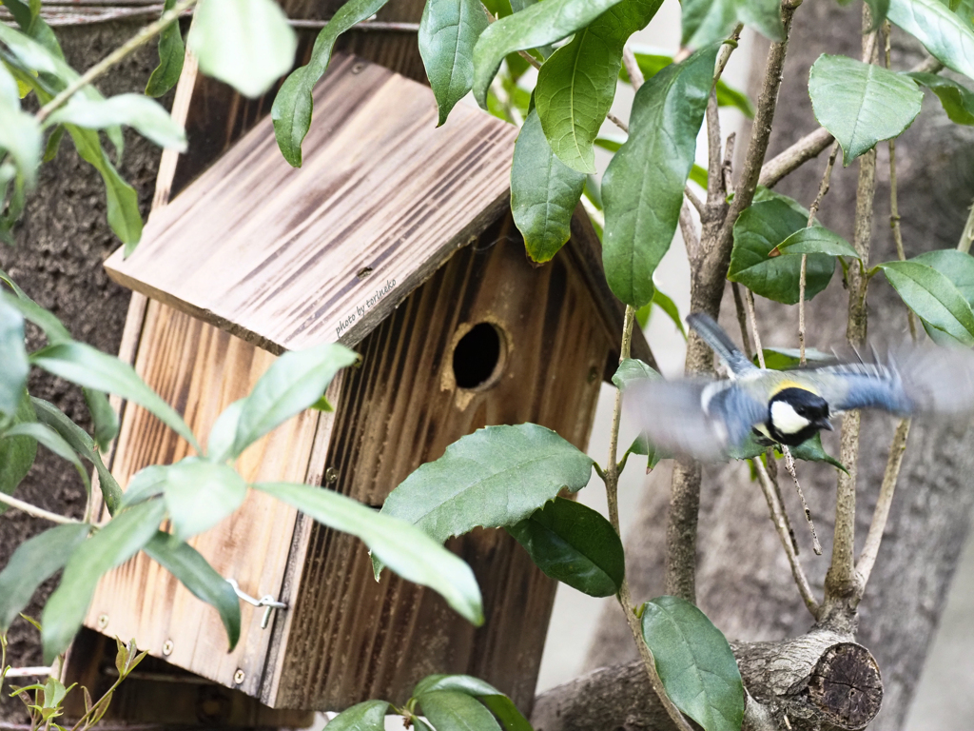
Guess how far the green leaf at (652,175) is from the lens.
0.591 metres.
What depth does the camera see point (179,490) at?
0.460 metres.
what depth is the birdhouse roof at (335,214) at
0.751 metres.
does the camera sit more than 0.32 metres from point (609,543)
Yes.
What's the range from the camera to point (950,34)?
0.591 metres.
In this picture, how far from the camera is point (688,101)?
0.599 metres.
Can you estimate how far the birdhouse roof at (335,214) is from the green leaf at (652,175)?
0.209 metres.
